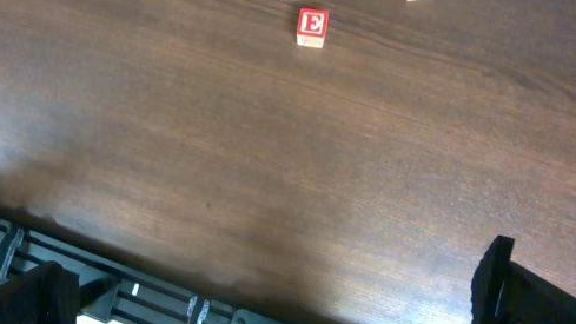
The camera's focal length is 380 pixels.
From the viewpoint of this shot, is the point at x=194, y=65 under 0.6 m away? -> Yes.
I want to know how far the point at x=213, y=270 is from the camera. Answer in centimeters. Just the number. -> 42.5
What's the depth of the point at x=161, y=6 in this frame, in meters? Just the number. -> 0.447
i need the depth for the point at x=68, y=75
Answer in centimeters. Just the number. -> 44.4
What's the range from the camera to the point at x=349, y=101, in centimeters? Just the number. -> 43.5
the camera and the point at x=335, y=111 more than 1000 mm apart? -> No.
